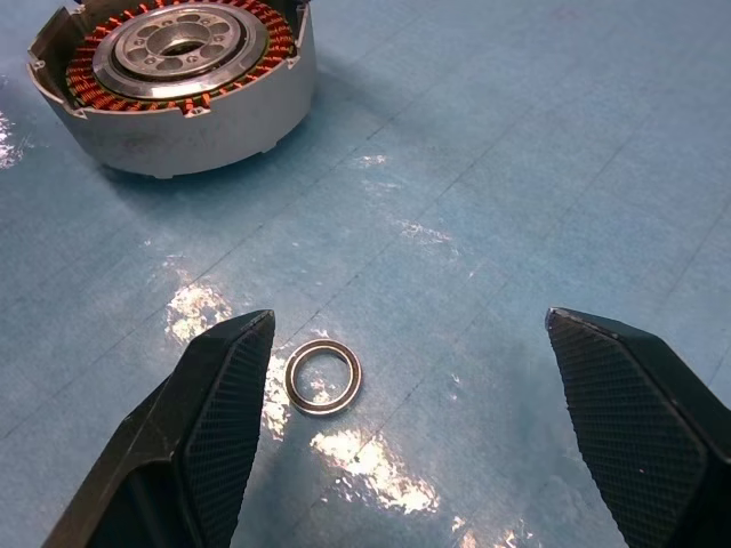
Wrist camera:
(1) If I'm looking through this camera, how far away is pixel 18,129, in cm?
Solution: 18.8 cm or so.
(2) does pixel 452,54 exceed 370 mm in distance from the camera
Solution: No
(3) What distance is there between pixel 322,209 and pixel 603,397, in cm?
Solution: It's about 10.3 cm.
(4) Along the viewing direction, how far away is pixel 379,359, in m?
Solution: Maybe 0.129 m.
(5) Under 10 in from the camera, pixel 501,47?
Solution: Yes
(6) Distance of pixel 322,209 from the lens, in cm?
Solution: 15.5 cm, roughly.
